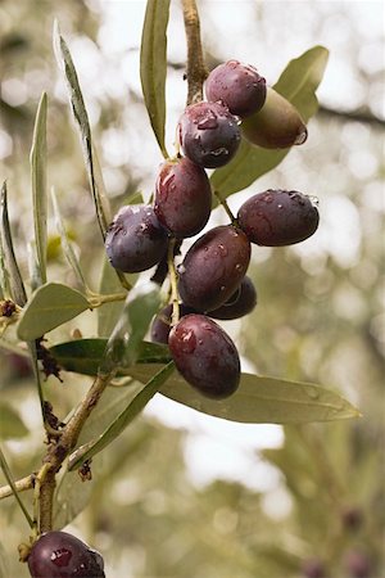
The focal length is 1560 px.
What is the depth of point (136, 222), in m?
0.357
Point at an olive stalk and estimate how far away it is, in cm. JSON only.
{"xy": [173, 283], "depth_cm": 35.9}
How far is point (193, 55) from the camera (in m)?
0.390
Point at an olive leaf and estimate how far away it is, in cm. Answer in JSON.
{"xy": [235, 406], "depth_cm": 39.7}
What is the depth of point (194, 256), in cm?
35.4
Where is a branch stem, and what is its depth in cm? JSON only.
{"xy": [64, 451], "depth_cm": 36.4}
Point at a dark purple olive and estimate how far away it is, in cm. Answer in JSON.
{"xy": [204, 356], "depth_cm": 33.6}
